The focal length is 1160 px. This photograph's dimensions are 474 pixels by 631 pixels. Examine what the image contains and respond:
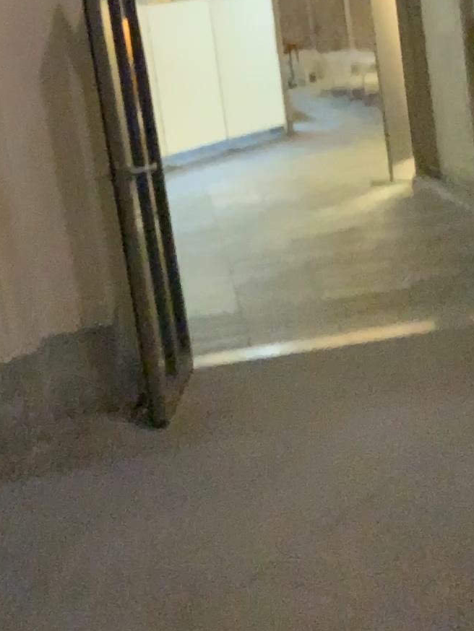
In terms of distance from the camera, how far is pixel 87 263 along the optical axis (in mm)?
4915

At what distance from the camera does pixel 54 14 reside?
480cm

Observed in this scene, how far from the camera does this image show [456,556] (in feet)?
11.2

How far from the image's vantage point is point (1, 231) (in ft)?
15.0

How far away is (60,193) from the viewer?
479 cm

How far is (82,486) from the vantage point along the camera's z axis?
4.33 metres

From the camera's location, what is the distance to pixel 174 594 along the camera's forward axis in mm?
3420

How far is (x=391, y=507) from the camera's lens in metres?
3.80

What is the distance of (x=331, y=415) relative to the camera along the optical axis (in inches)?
185
